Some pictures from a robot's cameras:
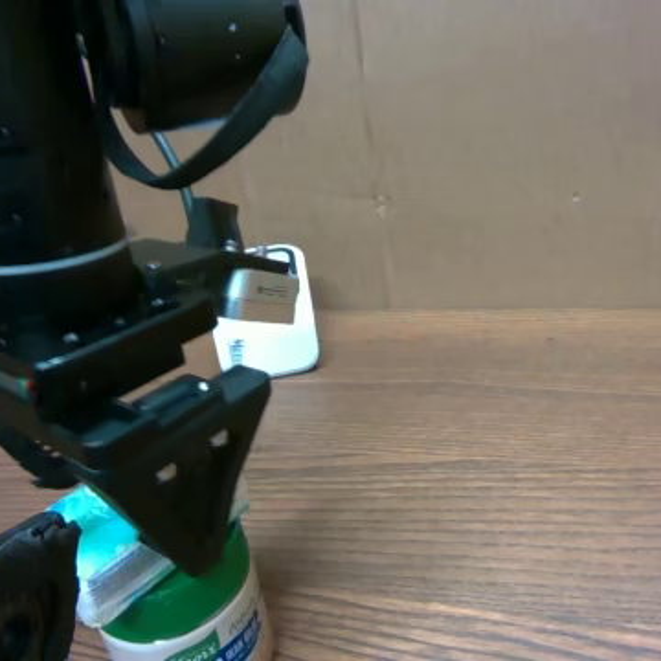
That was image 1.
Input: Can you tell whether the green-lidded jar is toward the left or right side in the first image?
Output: Left.
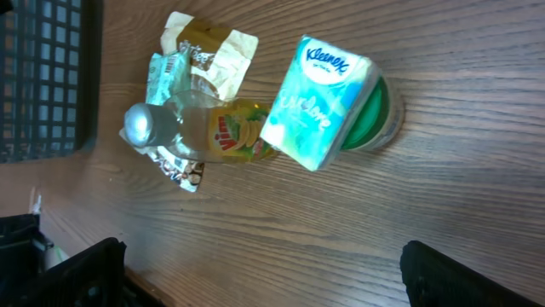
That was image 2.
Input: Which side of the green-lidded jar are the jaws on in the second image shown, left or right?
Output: Left.
